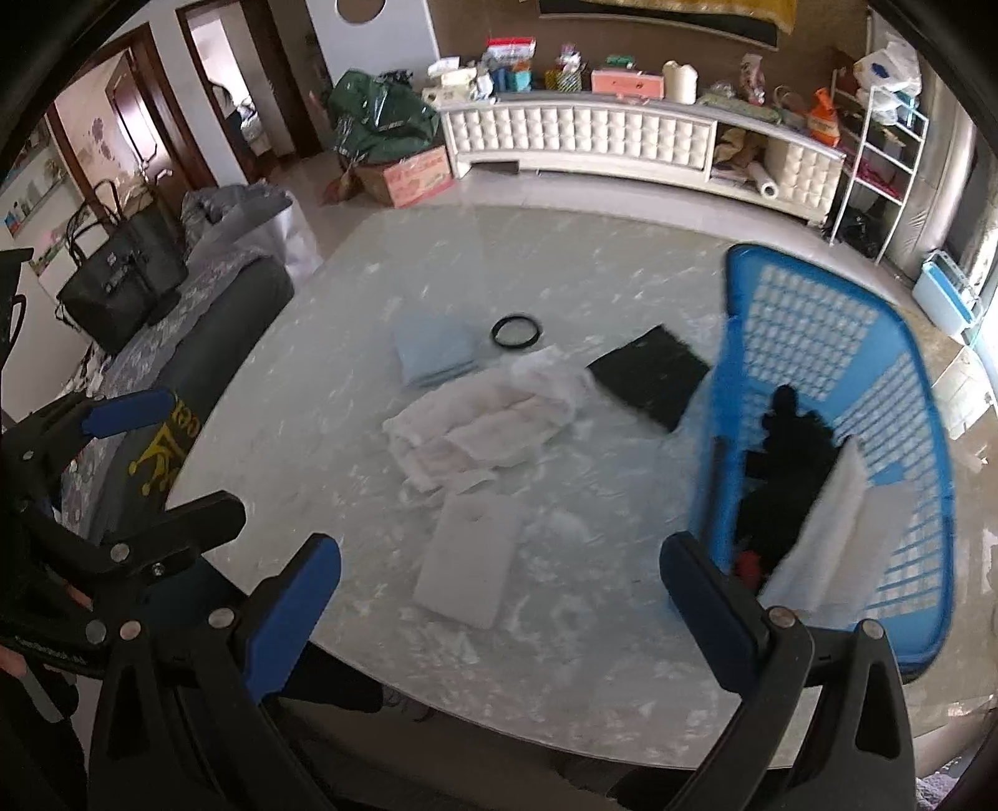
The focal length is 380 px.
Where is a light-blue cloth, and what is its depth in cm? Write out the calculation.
Location: (435, 347)
Opposite edges: (397, 351), (471, 335)
Size in pixels = √((471 − 397)² + (351 − 335)²) = 76 px
True size ≈ 7.5 cm
Distance = focal length × true size / size in pixels = 380 × 7.5 / 76 = 37.5 cm
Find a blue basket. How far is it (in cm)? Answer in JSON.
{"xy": [802, 327], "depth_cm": 21.7}
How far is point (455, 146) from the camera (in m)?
1.29
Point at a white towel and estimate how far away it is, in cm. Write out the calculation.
Location: (483, 420)
Opposite edges: (393, 456), (591, 383)
Size in pixels = √((591 − 393)² + (456 − 383)²) = 211 px
True size ≈ 17.3 cm
Distance = focal length × true size / size in pixels = 380 × 17.3 / 211 = 31.2 cm
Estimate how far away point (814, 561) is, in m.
0.14
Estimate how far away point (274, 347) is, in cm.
40.9
